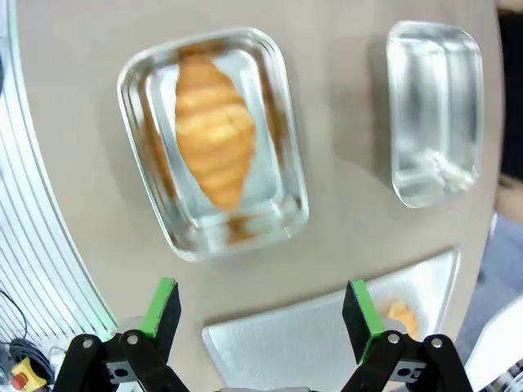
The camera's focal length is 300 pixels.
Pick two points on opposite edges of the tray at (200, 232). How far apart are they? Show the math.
Real size ≈ 12.9 cm
Edge pixels: (137, 162), (294, 125)
Size in pixels = √((294 − 137)² + (162 − 125)²) = 161 px
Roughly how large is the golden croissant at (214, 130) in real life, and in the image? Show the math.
Real size ≈ 12.6 cm
Edge pixels: (214, 65), (214, 204)
Size in pixels = 204 − 65 = 139 px
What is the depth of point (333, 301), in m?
0.384
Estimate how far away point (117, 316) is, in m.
0.341
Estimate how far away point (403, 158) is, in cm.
31.8
